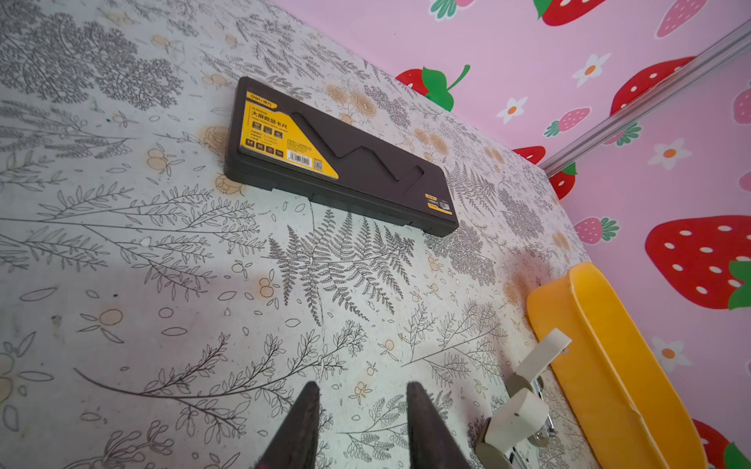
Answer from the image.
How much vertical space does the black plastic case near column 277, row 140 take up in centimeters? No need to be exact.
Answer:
3 cm
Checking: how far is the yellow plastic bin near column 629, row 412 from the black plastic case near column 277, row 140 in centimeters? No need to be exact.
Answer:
42 cm
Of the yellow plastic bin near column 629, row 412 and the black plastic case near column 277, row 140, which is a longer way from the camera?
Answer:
the yellow plastic bin
